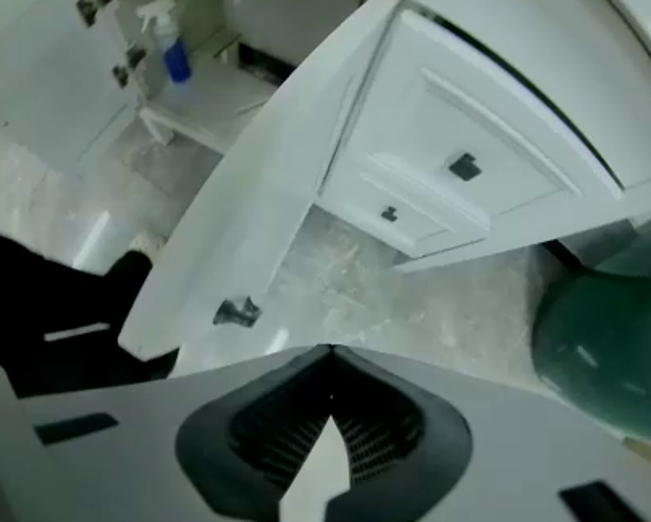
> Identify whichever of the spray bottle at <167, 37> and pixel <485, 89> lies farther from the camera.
The spray bottle at <167, 37>
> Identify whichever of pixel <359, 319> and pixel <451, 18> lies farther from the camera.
Pixel <359, 319>
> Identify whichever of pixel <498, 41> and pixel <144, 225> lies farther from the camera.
Pixel <144, 225>
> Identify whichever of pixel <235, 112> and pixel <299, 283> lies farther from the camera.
Pixel <299, 283>
